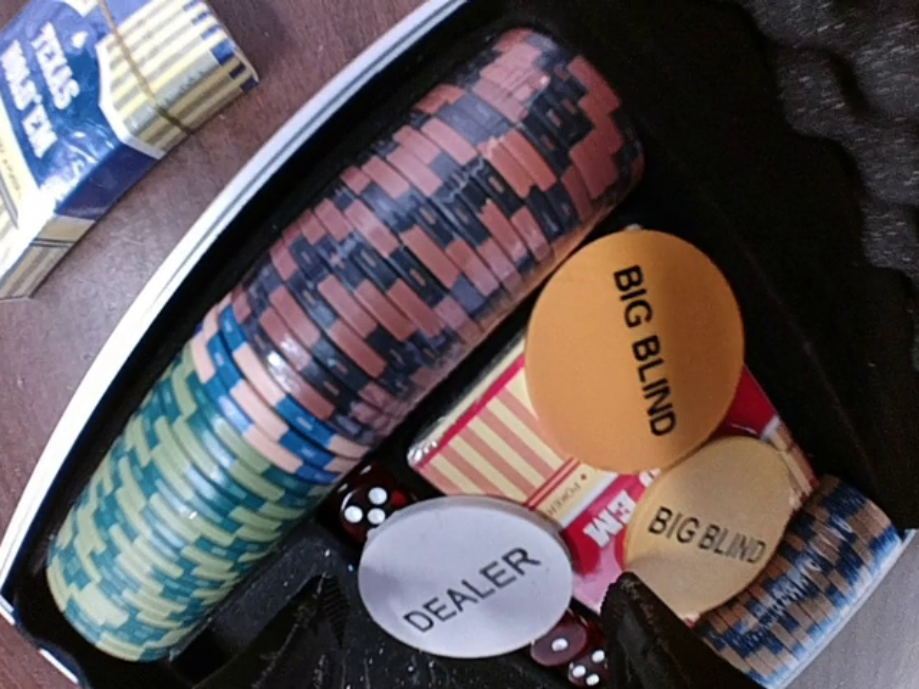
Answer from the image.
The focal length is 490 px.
**Question:** Is the gripper's aim off the tan BIG BLIND button at (636, 329) by no more than 3 cm? True or false?
**Answer:** false

**Question:** What's the left/right, up/down, in/out move that gets the jaws onto the white DEALER button at (464, 577) in cm?
**Answer:** 0.2 cm to the left, 0.4 cm up and 0.3 cm forward in the hand's frame.

**Question:** So how far away from us is the tan BIG BLIND button at (636, 329) in this picture in cm?
**Answer:** Close to 8.8 cm.

